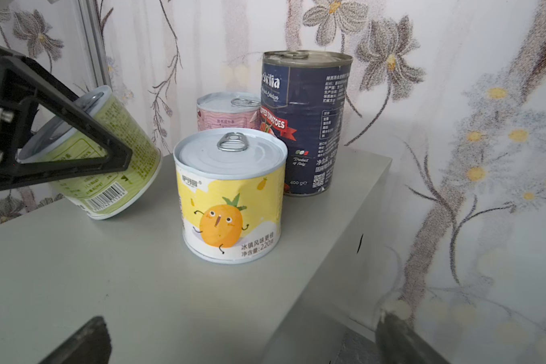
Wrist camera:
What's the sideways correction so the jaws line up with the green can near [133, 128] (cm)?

8.1 centimetres to the left

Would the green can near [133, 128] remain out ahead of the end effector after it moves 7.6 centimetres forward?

yep

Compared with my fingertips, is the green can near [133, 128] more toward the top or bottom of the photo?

top

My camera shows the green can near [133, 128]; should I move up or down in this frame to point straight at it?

up

